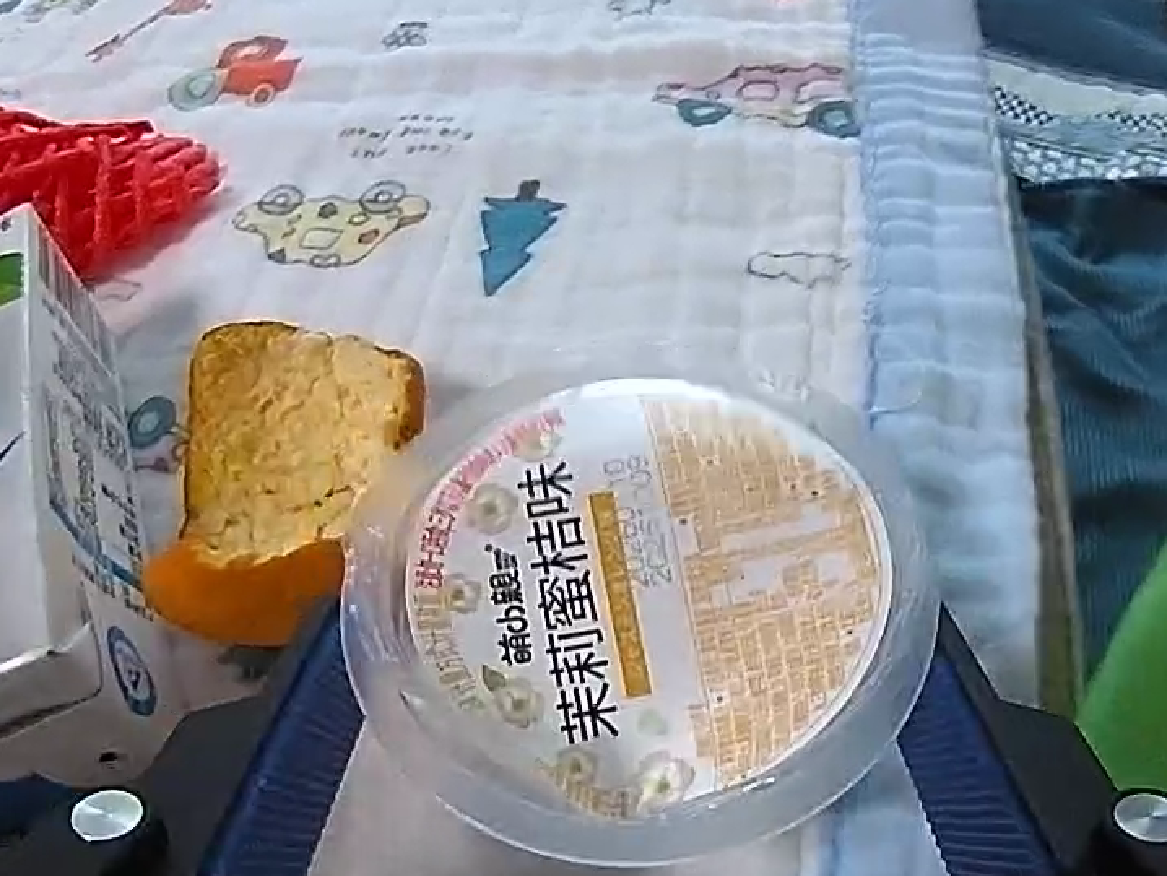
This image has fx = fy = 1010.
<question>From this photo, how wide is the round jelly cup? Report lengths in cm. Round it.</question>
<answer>7 centimeters.</answer>
